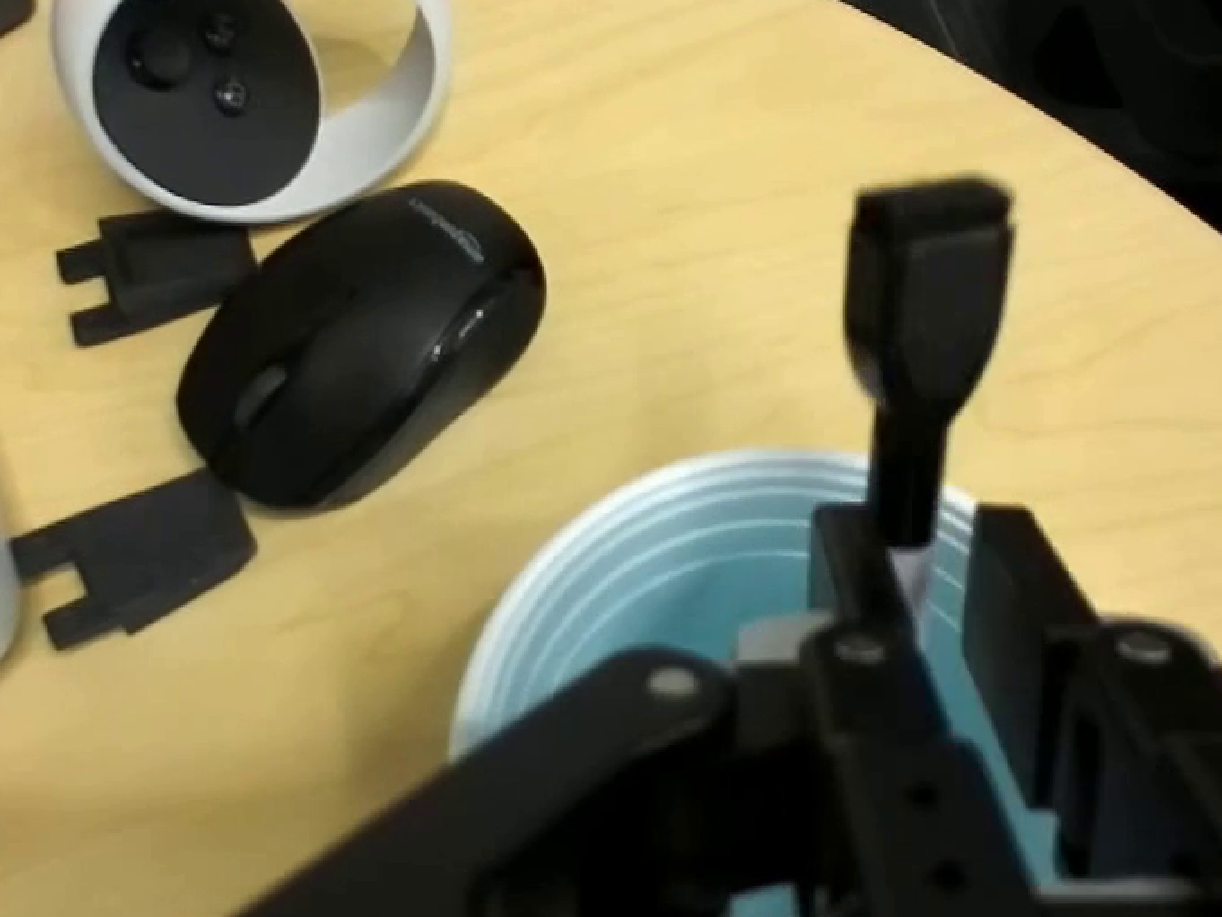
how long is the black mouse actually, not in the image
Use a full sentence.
Along its longest axis, the black mouse measures 9.3 centimetres.
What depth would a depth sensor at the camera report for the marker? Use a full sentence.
Relative to the camera, the marker sits at a depth of 14.9 centimetres.
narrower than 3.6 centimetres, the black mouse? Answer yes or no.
No.
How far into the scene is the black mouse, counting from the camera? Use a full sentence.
The black mouse has a depth from the camera of 30.4 centimetres.
